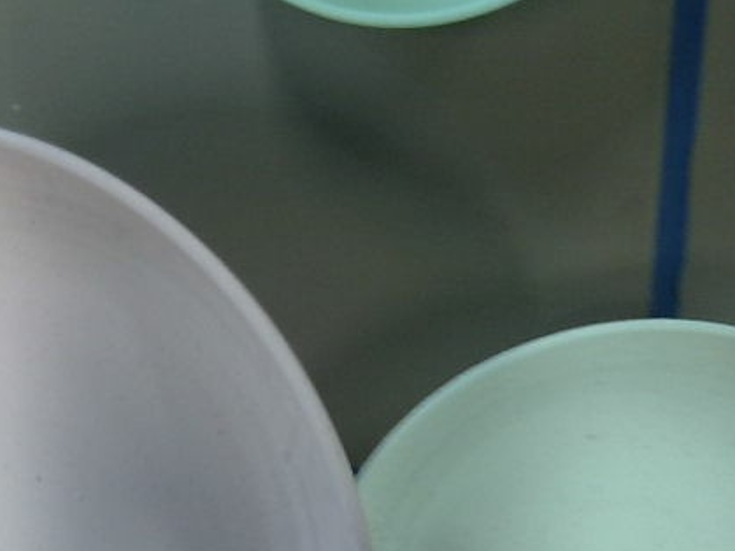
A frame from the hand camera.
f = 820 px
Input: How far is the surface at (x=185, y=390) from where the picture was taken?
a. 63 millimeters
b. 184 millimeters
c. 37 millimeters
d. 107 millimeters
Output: b.
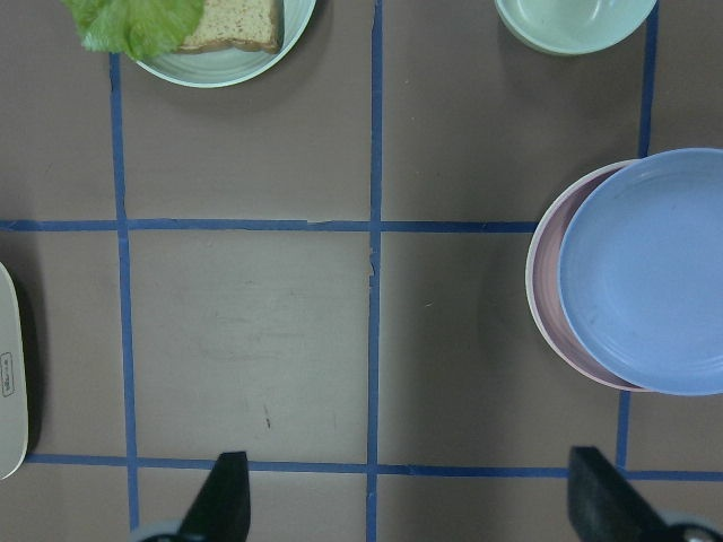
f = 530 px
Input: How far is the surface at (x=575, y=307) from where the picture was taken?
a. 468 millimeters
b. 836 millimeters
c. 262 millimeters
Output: a.
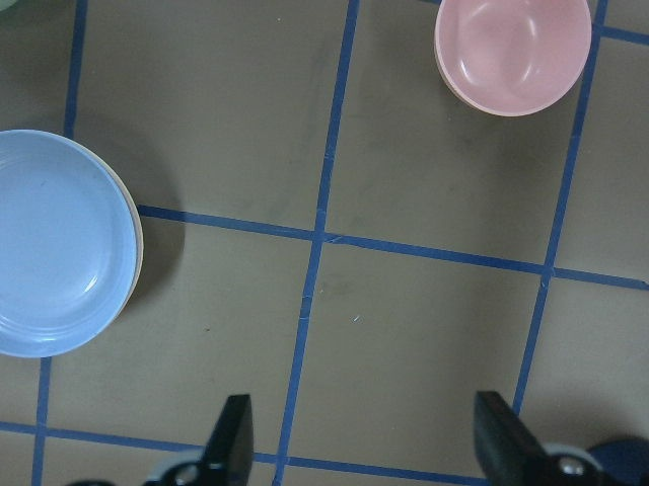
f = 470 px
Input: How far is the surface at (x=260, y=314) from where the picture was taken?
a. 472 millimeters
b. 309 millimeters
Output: a.
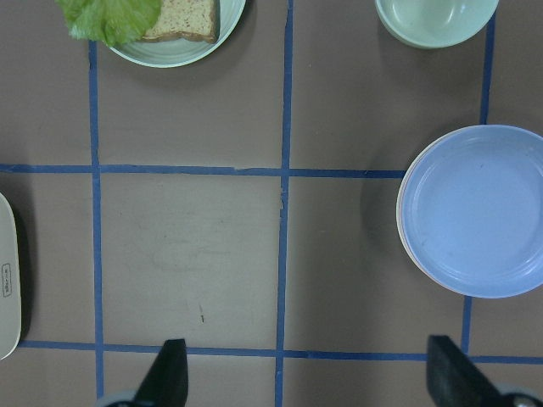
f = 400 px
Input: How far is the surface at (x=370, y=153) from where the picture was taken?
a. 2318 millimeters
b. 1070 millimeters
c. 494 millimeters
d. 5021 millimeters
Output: c.
